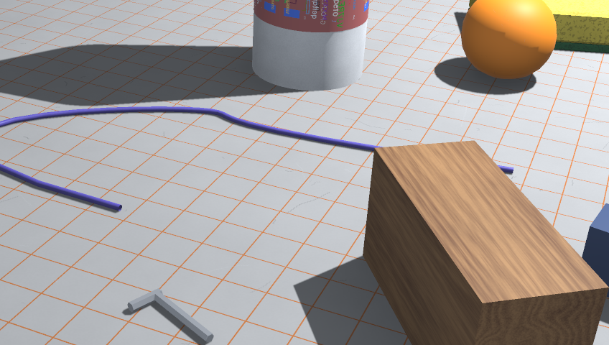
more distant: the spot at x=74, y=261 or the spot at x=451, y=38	spot at x=451, y=38
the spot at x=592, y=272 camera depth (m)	0.31
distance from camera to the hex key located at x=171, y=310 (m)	0.36
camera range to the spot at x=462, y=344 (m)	0.31
